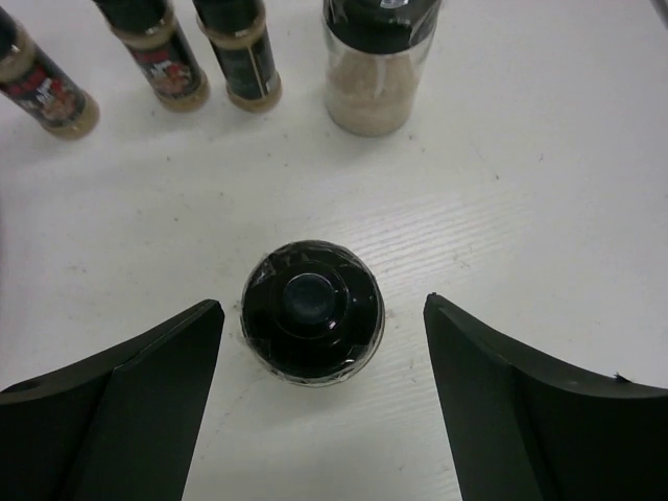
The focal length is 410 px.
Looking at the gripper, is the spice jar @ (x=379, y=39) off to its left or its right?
right
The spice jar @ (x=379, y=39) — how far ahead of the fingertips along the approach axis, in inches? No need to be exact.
5 in
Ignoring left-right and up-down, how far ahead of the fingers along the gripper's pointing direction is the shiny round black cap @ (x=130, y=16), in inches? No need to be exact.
6 in
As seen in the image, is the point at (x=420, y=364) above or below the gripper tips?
below
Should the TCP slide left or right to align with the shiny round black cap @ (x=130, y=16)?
left
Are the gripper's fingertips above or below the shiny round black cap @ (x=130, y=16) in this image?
below
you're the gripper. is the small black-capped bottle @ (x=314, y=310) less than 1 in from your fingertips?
yes
